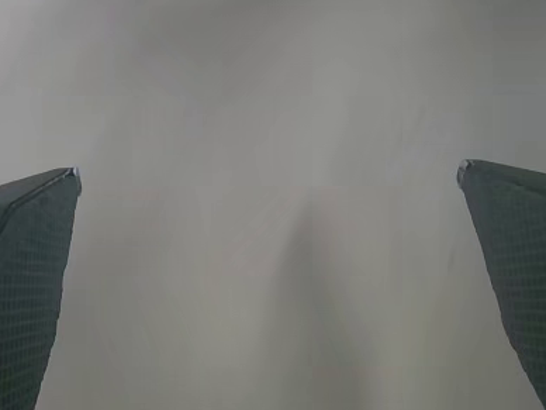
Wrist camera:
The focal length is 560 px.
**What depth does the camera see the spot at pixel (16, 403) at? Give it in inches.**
The distance between the lens and the spot at pixel (16, 403) is 2.7 inches.

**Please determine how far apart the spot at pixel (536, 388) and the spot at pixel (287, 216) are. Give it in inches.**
Measured in 3D, the distance from the spot at pixel (536, 388) to the spot at pixel (287, 216) is 4.0 inches.

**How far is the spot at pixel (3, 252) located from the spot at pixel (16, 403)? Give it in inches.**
A string stretched from the spot at pixel (3, 252) to the spot at pixel (16, 403) would measure 0.8 inches.

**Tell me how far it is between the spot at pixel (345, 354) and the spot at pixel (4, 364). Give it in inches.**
A straight line from the spot at pixel (345, 354) to the spot at pixel (4, 364) would be 4.2 inches long.

